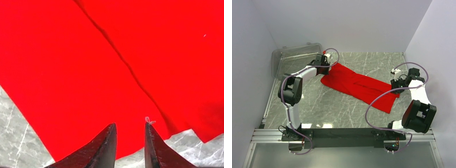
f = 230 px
Right or left: which way to slide the gripper toward the hem seen at [92, 40]?
Answer: left
Would a 200 millimetres advance of the TCP along its approach vector fall short of the hem seen at [92, 40]?
Answer: no
